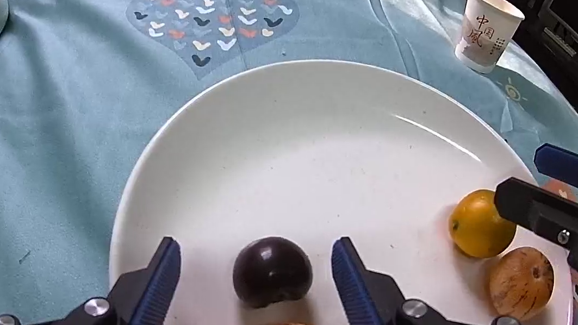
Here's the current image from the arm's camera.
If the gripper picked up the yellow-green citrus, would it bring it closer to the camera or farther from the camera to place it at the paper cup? Farther
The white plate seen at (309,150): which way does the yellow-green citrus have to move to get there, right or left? Left
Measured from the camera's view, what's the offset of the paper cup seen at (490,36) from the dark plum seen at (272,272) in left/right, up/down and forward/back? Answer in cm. Right: 24.2 centimeters / up: 17.3 centimeters / forward: 14.8 centimeters
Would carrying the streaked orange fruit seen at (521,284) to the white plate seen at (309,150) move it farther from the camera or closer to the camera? Farther
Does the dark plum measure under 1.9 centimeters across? No
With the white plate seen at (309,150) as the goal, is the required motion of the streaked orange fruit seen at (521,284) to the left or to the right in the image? Left
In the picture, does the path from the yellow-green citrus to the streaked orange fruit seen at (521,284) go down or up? Down
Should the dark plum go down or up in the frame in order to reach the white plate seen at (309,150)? Up
